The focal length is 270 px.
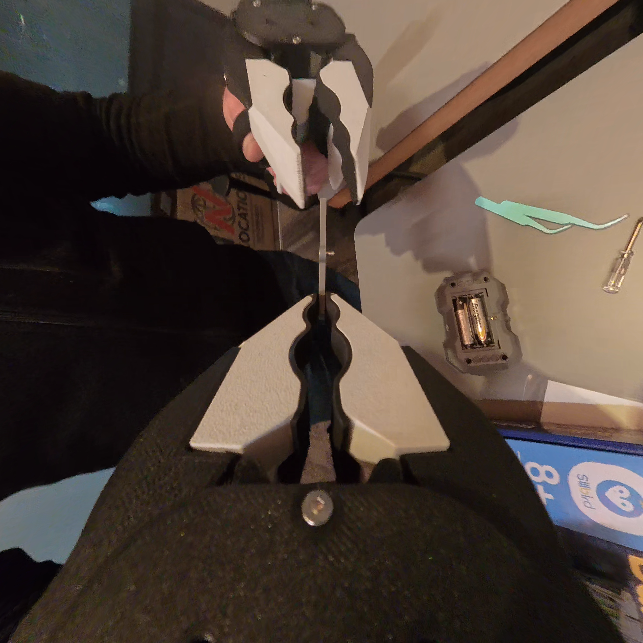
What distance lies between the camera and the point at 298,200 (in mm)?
149

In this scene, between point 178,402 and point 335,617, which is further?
point 178,402

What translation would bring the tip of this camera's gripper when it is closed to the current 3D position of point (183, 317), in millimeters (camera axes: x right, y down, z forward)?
(-168, 11, 175)

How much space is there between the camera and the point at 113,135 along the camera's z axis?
0.31 m

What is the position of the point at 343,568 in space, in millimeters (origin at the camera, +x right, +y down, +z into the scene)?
(3, 39, 42)

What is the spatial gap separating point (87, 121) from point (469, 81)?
1.338 ft

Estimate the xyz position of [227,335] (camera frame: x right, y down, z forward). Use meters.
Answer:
(-0.128, 0.018, 0.367)

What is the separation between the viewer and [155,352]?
298 mm

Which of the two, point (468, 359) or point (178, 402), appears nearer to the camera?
point (178, 402)

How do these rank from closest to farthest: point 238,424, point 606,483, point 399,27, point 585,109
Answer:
point 238,424
point 606,483
point 585,109
point 399,27

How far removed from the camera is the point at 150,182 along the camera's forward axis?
1.144 ft

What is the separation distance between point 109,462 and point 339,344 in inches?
13.03

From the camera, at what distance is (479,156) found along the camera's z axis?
319mm

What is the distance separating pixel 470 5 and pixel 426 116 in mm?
92

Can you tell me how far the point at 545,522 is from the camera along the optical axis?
2.02 inches

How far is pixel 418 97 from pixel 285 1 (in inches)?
7.00

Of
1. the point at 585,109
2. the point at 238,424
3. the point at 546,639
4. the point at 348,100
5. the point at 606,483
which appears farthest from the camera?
the point at 585,109

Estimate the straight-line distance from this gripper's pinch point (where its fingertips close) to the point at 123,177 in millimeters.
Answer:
359

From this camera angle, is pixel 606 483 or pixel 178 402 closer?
pixel 178 402

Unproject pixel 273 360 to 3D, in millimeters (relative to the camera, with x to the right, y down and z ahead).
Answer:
(-16, 13, 89)

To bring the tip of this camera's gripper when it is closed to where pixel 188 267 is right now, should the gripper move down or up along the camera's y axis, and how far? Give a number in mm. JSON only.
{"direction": "up", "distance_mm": 56}

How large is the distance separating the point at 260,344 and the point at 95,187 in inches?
15.51

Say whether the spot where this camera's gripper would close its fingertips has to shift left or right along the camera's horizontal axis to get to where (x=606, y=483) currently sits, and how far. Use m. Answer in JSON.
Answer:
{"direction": "right", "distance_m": 0.197}

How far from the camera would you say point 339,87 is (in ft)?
0.55

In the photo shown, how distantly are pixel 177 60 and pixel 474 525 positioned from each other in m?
1.48

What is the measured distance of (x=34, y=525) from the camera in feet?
4.26

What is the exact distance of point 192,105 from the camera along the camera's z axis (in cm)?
27.9
